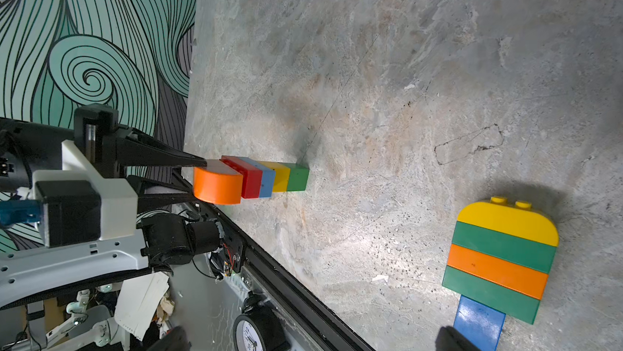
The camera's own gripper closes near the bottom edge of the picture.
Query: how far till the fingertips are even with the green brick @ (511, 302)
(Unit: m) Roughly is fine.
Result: Approx. 0.08 meters.
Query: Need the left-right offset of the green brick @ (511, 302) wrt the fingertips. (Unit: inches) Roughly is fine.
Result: It comes to 6 inches to the right.
